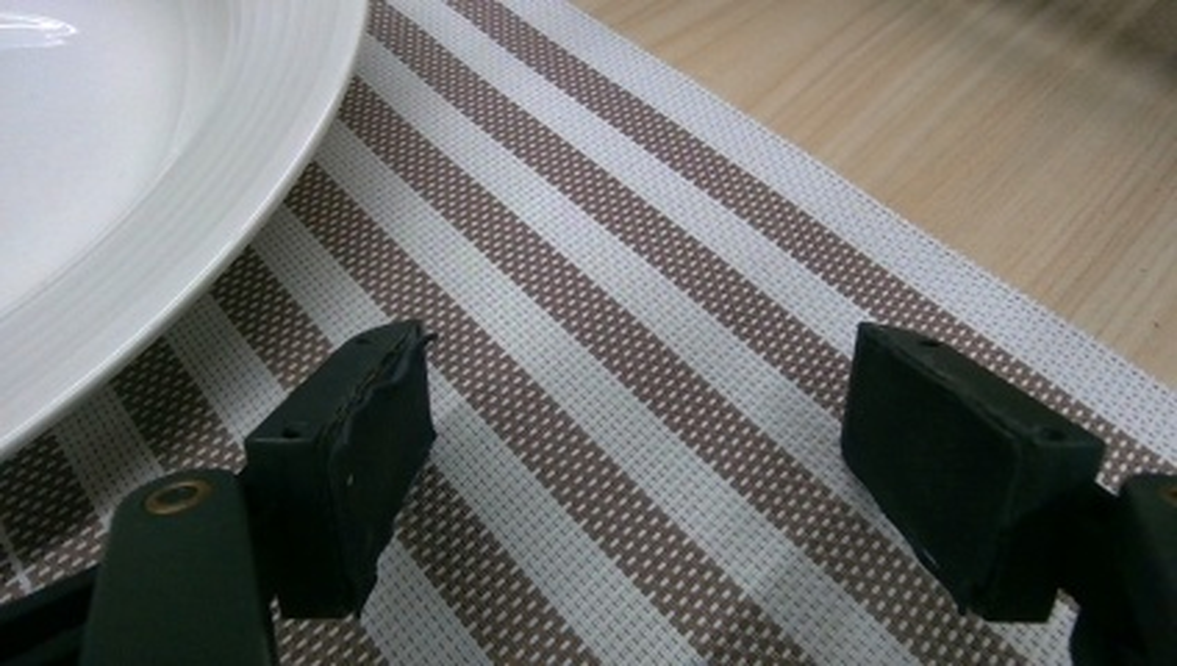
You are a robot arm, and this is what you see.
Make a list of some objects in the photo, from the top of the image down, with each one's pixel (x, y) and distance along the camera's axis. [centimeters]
- white plate: [145, 142], 13.1 cm
- brown striped placemat: [645, 303], 11.7 cm

